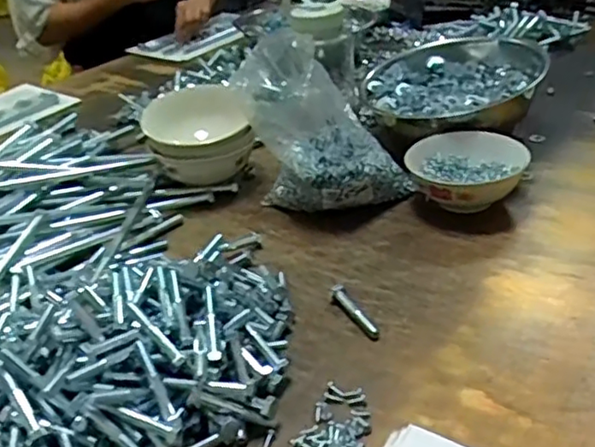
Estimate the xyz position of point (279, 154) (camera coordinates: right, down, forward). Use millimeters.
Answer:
(-22, -82, 755)

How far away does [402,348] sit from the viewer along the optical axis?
544 mm

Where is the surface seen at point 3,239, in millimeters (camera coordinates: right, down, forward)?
(-330, 18, 717)

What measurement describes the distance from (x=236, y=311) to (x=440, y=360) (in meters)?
0.176

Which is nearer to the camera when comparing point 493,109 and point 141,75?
point 493,109

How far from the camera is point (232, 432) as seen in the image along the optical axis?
18.59 inches

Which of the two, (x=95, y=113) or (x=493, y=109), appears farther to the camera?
(x=95, y=113)

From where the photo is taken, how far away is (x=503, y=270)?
24.78 inches

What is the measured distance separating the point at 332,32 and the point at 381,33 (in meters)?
0.607

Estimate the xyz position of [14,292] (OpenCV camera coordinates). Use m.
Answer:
(-0.294, 0.071, 0.662)

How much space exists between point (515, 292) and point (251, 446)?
0.927ft

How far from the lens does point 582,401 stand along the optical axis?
1.573ft

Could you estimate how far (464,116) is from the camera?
79.3cm

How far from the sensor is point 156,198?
82.3cm

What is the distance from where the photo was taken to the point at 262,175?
864mm

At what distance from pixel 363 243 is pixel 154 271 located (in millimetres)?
241

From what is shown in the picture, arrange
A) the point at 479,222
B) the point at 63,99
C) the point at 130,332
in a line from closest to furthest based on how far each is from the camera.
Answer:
the point at 130,332 < the point at 479,222 < the point at 63,99

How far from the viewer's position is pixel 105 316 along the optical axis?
0.520 meters

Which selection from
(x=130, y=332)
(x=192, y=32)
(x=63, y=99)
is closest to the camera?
(x=130, y=332)

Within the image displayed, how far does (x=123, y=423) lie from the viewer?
46.2cm

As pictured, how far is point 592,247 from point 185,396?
0.430 meters

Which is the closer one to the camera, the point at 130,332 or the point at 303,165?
the point at 130,332

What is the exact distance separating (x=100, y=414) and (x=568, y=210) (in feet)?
1.762
